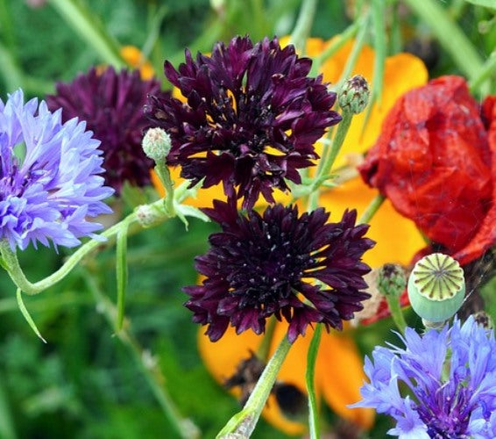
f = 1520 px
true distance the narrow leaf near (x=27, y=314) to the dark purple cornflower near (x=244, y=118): 69 mm
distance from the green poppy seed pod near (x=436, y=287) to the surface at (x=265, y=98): 62 mm
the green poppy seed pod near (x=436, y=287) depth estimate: 338 mm
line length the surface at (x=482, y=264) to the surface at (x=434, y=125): 47 mm
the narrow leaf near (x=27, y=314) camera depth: 353 mm
